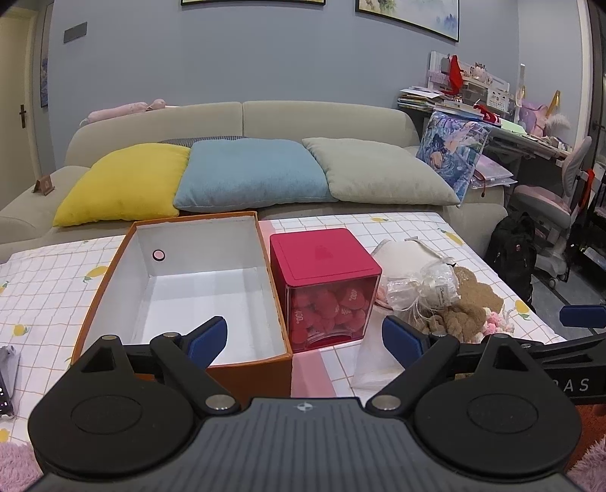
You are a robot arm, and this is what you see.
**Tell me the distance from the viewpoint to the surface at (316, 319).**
34 centimeters.

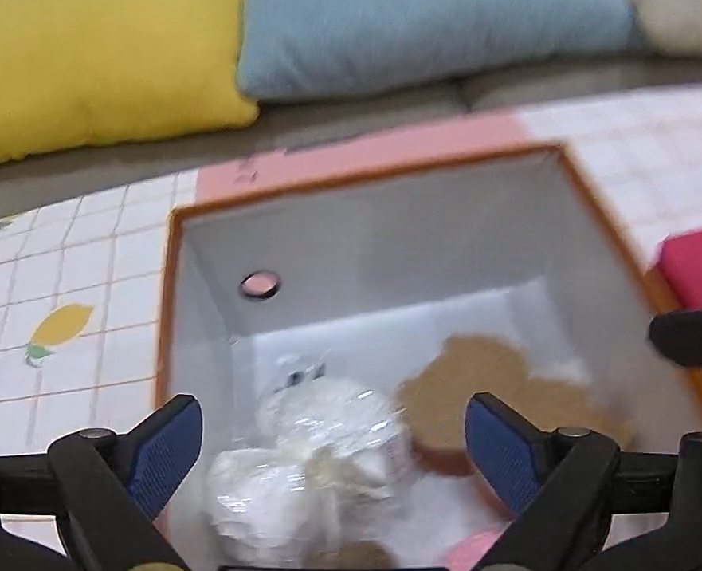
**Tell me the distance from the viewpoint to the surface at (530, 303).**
37 centimeters.

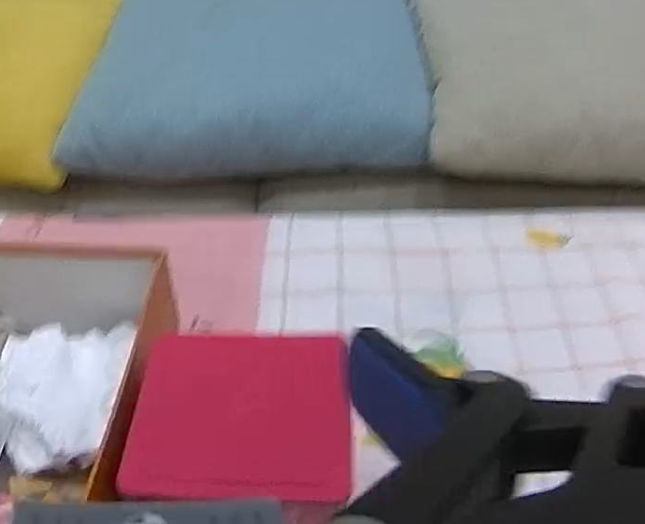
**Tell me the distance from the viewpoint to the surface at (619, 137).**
68 centimeters.

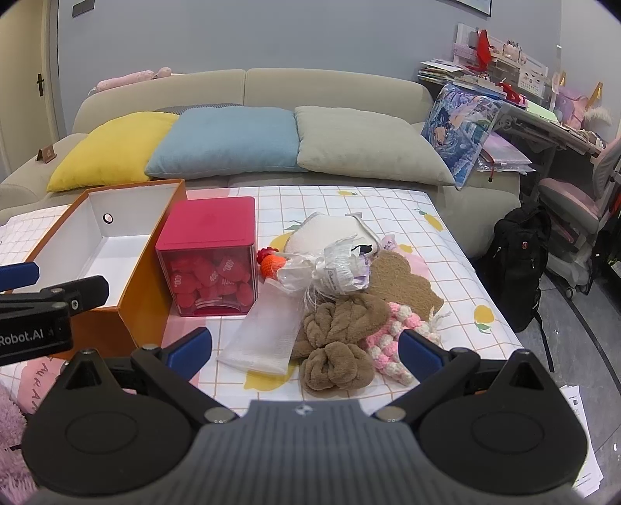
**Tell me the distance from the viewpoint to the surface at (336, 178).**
74 centimeters.

